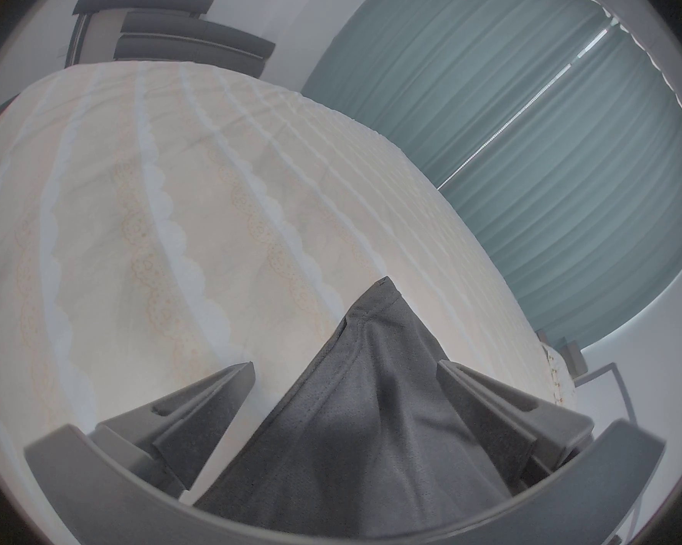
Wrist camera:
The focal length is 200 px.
1. What's the depth to the point at column 484, row 204?
42.4 inches.
2. Distance of the point at column 516, row 299 from the lens?
44.9 inches.
3. Which is the more faraway one, the point at column 392, row 148 or the point at column 329, row 212?
The point at column 392, row 148.
4. camera to the point at column 517, row 325 longer than camera to the point at column 263, row 220?
Yes.
